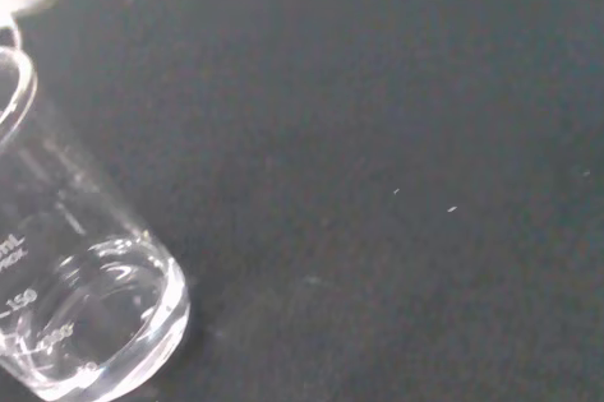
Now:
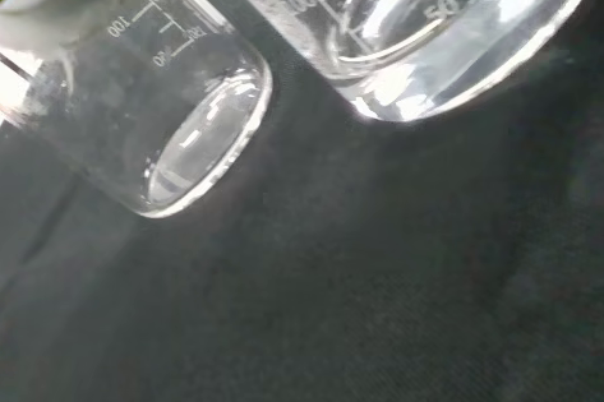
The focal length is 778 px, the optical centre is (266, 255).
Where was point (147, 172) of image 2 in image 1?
out of view
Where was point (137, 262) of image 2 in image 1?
out of view
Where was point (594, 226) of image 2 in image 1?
out of view
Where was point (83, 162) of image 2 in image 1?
out of view
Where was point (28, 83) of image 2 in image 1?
out of view
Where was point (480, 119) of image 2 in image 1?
out of view
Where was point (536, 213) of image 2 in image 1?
out of view
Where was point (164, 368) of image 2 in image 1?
out of view
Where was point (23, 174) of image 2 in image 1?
out of view
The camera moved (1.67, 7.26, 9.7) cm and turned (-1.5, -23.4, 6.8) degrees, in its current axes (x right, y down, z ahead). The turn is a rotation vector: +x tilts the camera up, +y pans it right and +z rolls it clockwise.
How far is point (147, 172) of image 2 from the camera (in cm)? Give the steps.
Match in image 1: out of view, so can't triangulate
Depth ≈ 23.0 cm
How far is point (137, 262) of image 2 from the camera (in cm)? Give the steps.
Match in image 1: out of view, so can't triangulate
Depth ≈ 22.9 cm
